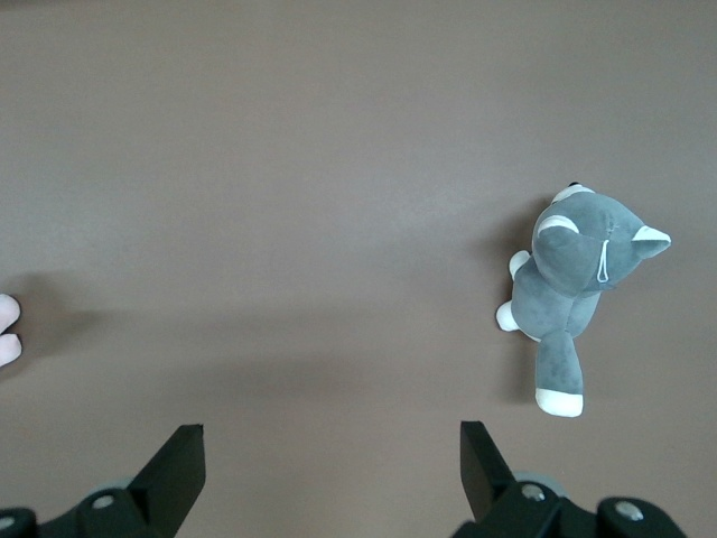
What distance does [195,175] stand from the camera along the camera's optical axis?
1.966 feet

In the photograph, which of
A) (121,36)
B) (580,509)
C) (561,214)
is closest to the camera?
(580,509)

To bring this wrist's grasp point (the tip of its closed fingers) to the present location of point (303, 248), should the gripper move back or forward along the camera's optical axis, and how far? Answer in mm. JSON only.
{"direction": "forward", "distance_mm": 441}

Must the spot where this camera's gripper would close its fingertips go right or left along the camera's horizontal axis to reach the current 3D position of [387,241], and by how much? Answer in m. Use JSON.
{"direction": "right", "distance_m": 0.047}

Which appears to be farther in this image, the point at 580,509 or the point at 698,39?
the point at 698,39

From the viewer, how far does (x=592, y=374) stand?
2.015ft

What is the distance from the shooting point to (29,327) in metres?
0.609

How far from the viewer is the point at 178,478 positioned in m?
0.128

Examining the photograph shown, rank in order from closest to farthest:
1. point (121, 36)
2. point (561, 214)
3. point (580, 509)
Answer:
1. point (580, 509)
2. point (561, 214)
3. point (121, 36)

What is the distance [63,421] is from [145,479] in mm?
646

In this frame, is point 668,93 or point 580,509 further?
point 668,93

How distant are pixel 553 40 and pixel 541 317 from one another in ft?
1.249

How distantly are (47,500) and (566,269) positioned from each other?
2.530 feet

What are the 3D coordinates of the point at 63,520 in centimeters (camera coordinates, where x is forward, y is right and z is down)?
(10.4, -7.2, 6.1)

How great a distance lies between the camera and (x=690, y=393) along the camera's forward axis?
0.615 m

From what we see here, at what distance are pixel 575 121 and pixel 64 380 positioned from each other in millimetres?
807

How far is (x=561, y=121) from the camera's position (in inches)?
23.46

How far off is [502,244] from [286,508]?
0.489m

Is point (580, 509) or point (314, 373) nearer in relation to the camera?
point (580, 509)

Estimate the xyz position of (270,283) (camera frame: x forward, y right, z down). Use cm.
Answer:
(60.8, -12.7, 1.7)

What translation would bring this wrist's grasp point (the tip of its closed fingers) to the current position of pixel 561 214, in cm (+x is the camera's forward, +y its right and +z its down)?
(30.3, 22.8, -12.1)

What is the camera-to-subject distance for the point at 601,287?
1.564ft

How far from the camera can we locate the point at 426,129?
23.49 inches

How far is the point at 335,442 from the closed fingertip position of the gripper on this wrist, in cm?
49.3

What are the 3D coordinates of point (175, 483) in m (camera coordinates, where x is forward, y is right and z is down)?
(0.125, -0.054, 0.062)

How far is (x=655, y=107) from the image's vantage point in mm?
595

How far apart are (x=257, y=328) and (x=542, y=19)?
58.2 cm
